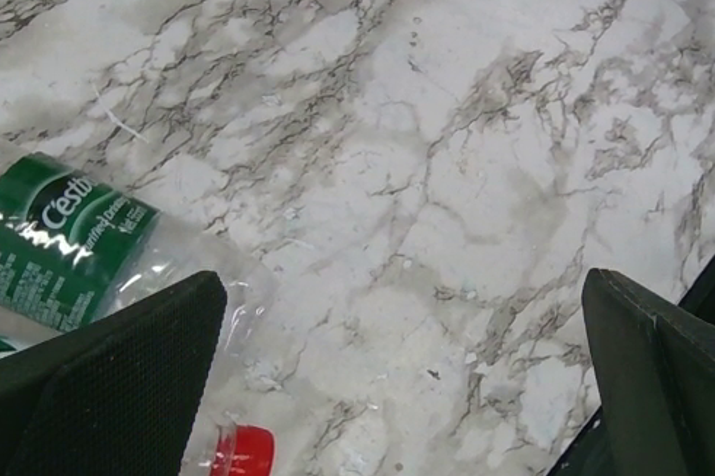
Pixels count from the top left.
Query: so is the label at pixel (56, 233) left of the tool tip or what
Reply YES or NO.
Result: YES
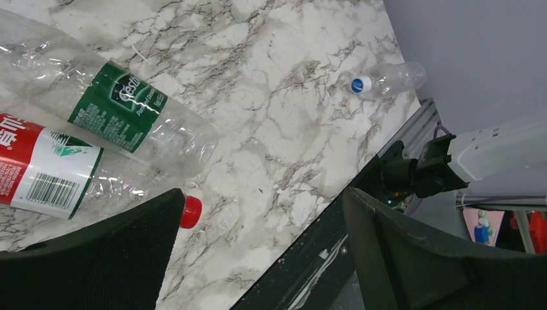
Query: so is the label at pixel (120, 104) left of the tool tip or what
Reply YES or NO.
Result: YES
